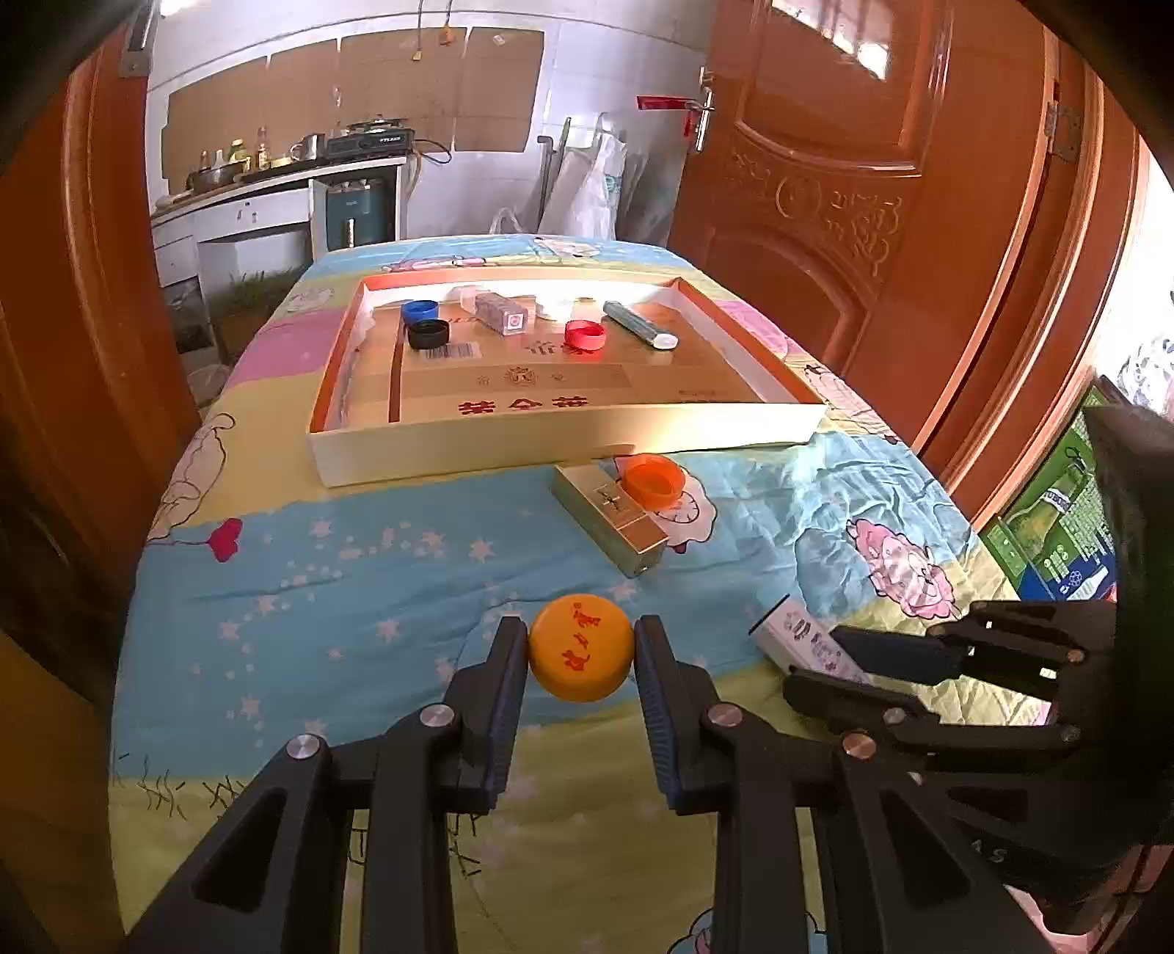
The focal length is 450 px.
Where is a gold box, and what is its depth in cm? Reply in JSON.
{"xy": [610, 518], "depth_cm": 18.7}
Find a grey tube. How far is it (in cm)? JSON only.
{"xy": [640, 325], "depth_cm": 33.3}
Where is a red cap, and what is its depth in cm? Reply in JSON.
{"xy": [585, 336], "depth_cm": 29.6}
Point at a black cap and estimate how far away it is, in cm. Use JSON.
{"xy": [428, 335], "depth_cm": 27.3}
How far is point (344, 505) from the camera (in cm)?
18.8
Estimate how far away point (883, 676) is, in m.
0.16
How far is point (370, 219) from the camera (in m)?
1.27
